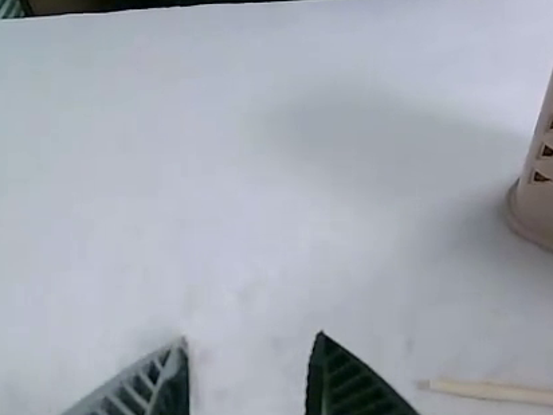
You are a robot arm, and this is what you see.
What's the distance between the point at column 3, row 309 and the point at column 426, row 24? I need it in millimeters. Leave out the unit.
276
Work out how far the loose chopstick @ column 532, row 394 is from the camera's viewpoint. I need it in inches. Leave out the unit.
8.6
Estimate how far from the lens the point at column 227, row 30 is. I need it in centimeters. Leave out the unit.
37.9
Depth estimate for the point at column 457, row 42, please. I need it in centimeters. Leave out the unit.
35.4
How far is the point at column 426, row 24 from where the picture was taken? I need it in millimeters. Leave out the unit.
367
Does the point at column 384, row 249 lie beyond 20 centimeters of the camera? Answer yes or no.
yes
